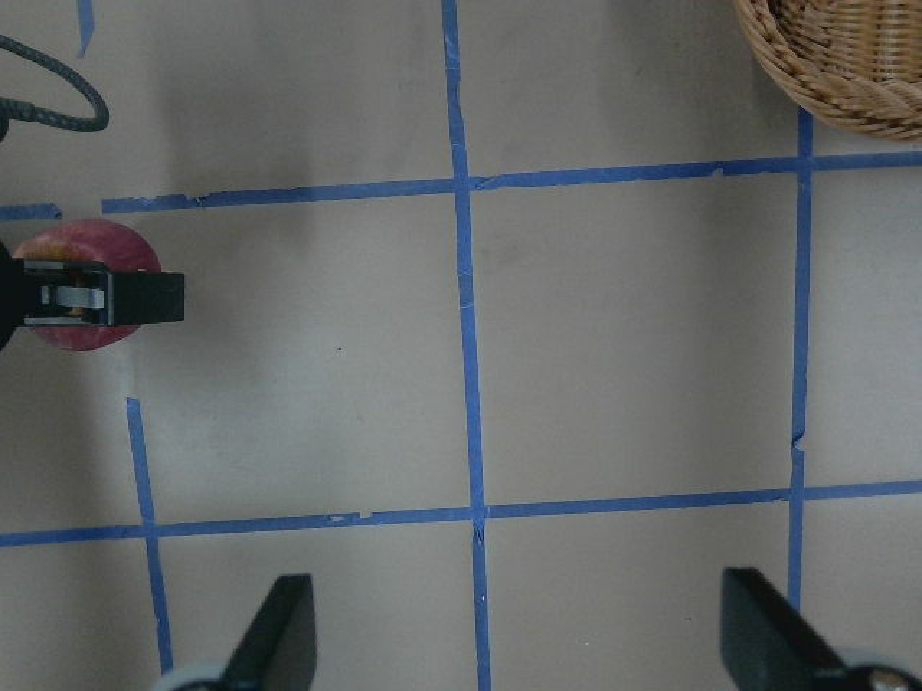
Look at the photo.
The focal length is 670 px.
Relative move from jaws to the red apple @ x=104, y=241?
From the current fingertip position, the red apple @ x=104, y=241 is reached by moving 9.0in left, 3.7in up and 10.0in forward.
